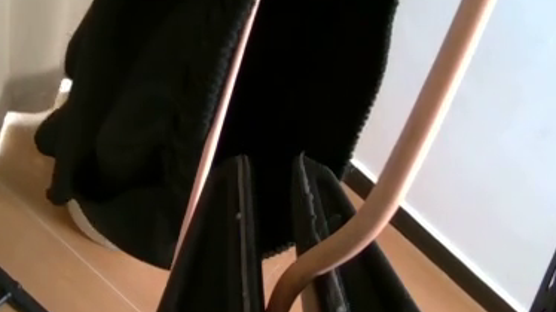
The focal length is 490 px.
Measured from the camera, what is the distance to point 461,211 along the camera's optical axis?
1.442 meters

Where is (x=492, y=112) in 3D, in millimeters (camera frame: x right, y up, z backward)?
(522, 104, -1256)

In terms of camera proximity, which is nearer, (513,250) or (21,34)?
(21,34)

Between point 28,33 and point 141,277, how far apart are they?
0.624 metres

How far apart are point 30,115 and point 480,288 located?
1.416m

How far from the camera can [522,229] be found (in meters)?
1.358

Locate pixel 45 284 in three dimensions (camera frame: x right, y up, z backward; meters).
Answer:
(-0.551, -0.303, -1.071)

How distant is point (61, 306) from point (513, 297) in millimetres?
1278

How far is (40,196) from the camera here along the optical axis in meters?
1.184

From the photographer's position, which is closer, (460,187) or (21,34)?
(21,34)

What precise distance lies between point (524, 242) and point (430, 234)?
0.254m

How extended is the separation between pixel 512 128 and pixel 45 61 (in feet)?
3.754

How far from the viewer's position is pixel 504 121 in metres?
1.249

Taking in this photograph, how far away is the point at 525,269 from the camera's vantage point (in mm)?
1409

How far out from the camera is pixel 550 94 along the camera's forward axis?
1.162 meters

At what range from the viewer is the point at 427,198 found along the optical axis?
58.54 inches

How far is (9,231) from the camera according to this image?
3.629 feet

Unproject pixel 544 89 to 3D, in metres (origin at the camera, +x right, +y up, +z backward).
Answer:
(0.597, 0.146, -1.166)

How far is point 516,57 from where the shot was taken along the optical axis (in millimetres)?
1169

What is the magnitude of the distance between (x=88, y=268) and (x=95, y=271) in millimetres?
20
